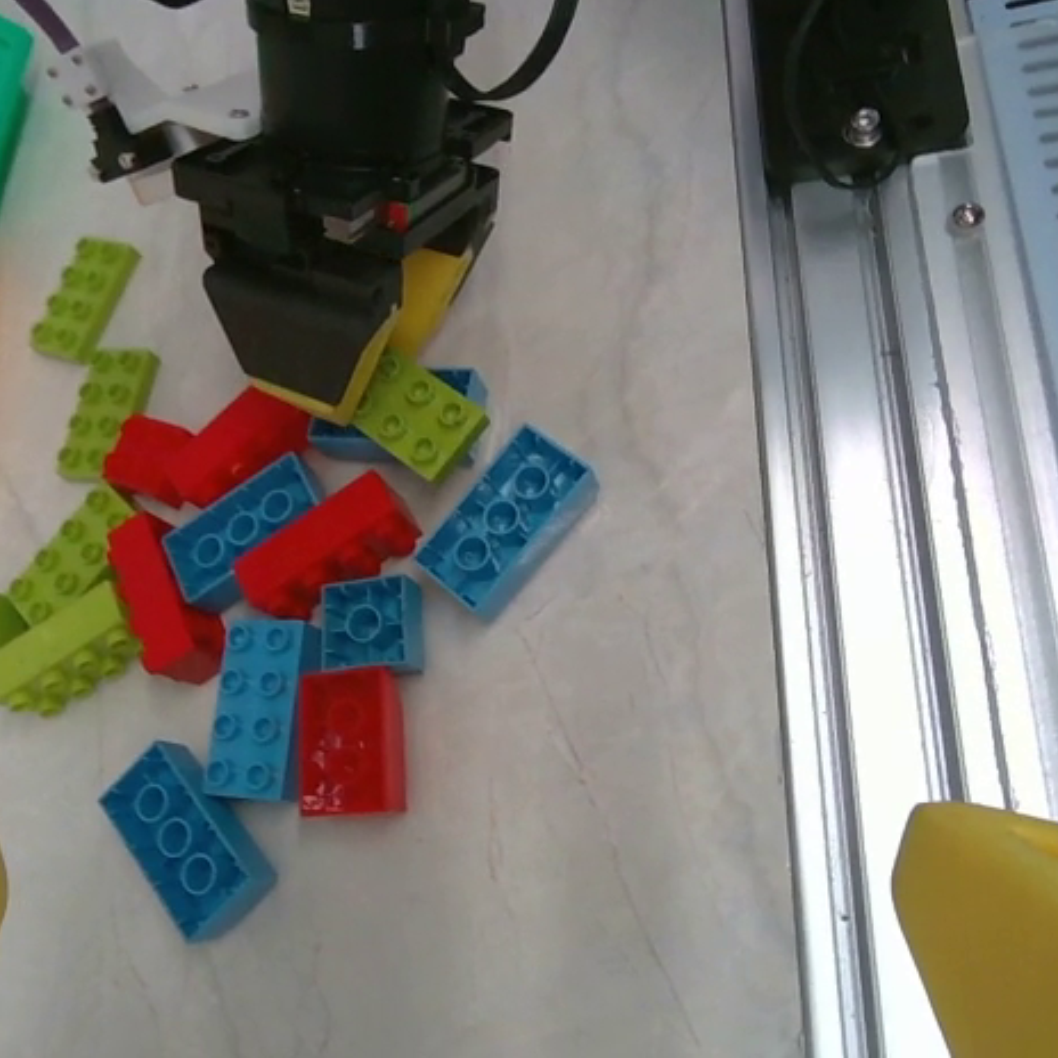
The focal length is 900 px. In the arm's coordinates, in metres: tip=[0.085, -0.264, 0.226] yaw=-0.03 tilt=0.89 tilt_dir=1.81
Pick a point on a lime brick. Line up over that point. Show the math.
Lime brick: pixel (420, 413)
Where the gripper would land: (662, 870)
Error right in the picture ≈ -0.065 m
Error up in the picture ≈ 0.153 m
Picture right, in the arm's axes = (cos(yaw), sin(yaw)) = (cos(-0.03), sin(-0.03)) = (1.000, -0.030)
Picture up, in the arm's axes = (-sin(yaw), cos(yaw)) = (0.030, 1.000)
Move = error right × picture right + error up × picture up = -0.065 × (1.000, -0.030) + 0.153 × (0.030, 1.000) = (-0.060, 0.155) m
New position = tip + move = (0.085, -0.264) + (-0.060, 0.155) = (0.025, -0.109) m
Length of the move = √((-0.060)² + 0.155²) = 0.166 m
Lined up already (within 0.02 m)? 0.166 ≥ 0.02, so no
